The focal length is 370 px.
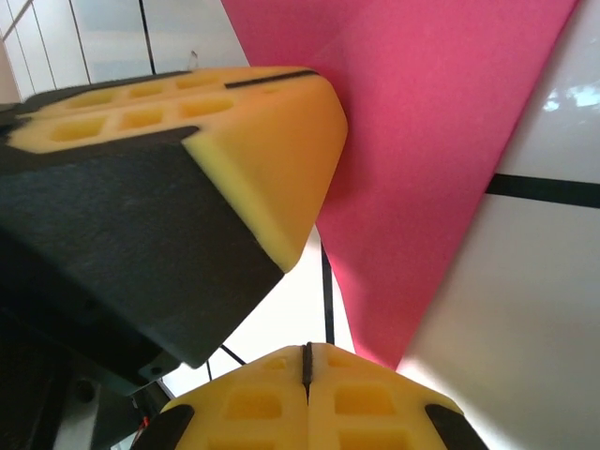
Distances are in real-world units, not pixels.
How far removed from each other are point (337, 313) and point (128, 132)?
77mm

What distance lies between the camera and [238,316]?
0.081m

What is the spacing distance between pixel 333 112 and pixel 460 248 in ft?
0.134

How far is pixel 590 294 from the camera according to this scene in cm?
6.2

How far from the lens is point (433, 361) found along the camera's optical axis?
9.1 cm

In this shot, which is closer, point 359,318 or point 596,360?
point 596,360

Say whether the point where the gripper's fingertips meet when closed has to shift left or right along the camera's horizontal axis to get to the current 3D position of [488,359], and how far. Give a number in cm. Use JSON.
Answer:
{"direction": "right", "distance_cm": 3.9}

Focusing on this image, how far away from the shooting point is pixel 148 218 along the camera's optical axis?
0.202ft

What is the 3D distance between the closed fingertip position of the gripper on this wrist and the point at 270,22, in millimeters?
91

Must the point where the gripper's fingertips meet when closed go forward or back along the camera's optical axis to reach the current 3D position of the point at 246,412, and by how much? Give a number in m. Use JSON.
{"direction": "back", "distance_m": 0.022}

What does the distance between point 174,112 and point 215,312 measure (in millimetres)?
41

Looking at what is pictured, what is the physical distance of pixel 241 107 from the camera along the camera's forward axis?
0.223ft

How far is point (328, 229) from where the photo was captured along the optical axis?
10.5cm

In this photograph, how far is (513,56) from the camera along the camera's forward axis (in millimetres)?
61

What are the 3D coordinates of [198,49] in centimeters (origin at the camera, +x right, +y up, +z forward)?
(-3.6, 6.3, 13.0)

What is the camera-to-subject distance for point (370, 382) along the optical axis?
0.071 m

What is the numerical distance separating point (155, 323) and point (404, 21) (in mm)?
78

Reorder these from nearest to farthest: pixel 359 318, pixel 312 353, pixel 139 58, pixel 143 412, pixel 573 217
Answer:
1. pixel 573 217
2. pixel 312 353
3. pixel 359 318
4. pixel 139 58
5. pixel 143 412

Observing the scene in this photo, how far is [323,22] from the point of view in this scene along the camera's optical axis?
0.087 m

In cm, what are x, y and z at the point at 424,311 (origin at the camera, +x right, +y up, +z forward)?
(3.0, -2.0, 8.9)

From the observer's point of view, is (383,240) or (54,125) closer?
(54,125)

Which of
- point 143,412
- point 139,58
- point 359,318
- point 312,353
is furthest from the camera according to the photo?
point 143,412

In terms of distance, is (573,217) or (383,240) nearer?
(573,217)

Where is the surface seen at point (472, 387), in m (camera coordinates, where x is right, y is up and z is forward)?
(0.040, -0.036, 0.084)

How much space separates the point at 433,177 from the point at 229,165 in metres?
0.043

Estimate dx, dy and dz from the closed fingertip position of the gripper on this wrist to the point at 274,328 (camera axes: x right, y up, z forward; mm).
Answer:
(-12, -4, 51)
